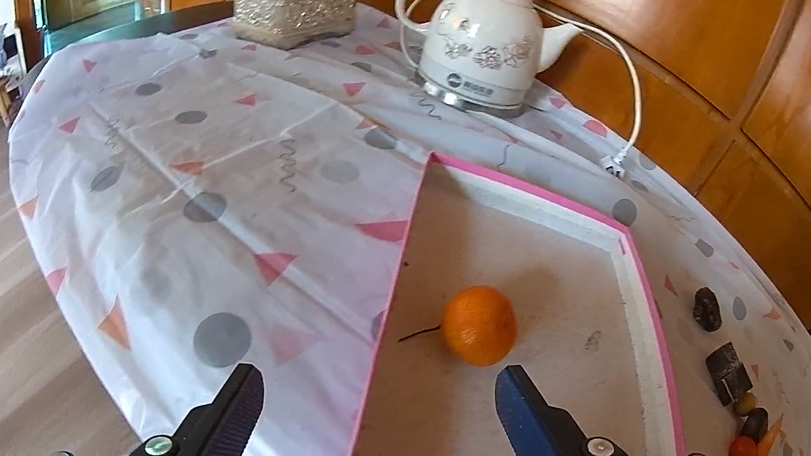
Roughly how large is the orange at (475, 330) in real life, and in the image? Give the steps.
Real size ≈ 3.8 cm
Endpoints: (457, 357), (502, 293)
Apparent size = √((502 - 457)² + (357 - 293)²) = 78 px
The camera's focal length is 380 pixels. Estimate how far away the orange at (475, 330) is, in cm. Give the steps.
Distance from the camera = focal length × real size / apparent size = 380 × 3.8 / 78 = 18.5 cm
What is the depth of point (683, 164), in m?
0.395
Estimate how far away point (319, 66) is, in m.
0.411
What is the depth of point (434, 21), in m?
0.382
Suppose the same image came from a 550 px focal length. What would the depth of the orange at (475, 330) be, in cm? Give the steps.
Distance from the camera = focal length × real size / apparent size = 550 × 3.8 / 78 = 26.8 cm
